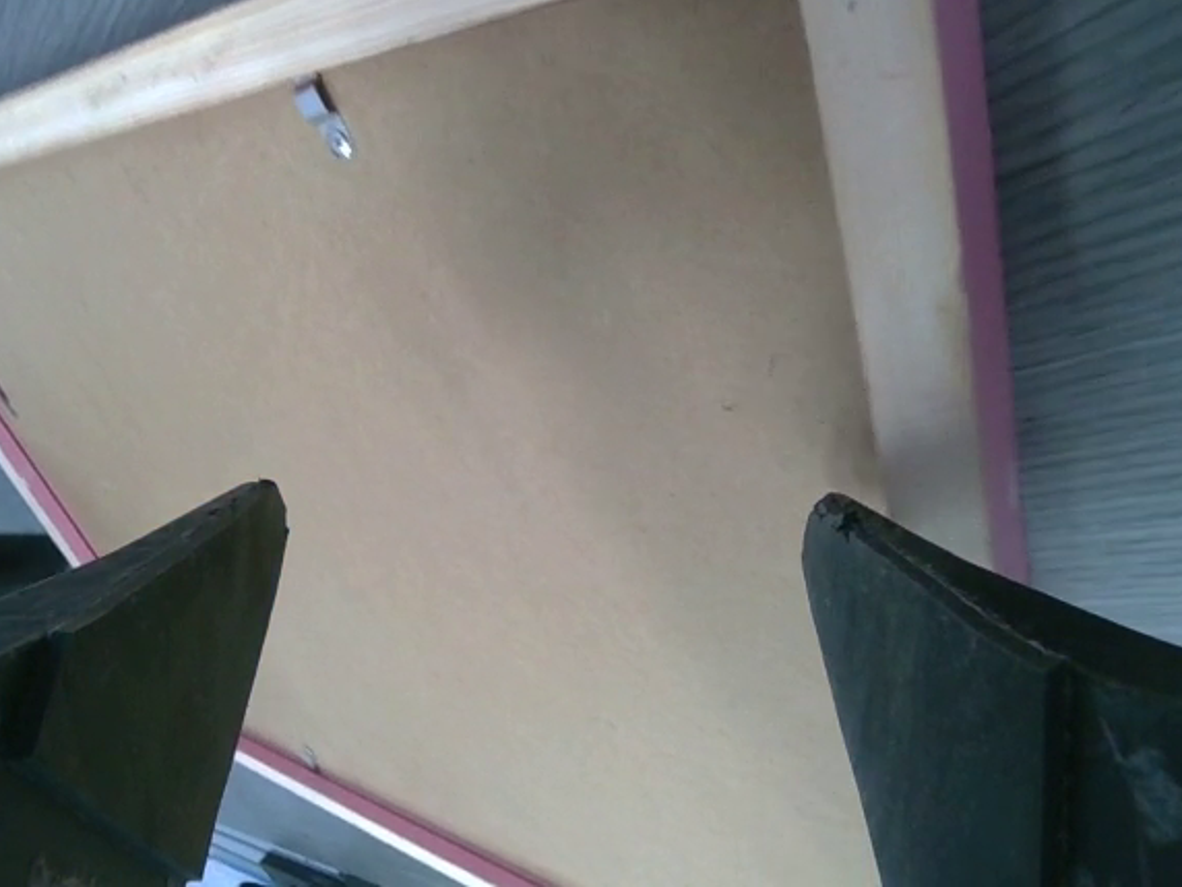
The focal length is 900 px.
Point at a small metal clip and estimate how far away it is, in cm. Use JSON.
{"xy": [321, 116], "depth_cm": 18.3}
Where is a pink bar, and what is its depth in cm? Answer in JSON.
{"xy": [972, 213], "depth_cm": 12.3}
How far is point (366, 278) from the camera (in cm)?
20.6
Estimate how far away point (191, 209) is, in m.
0.230
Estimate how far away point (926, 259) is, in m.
0.126
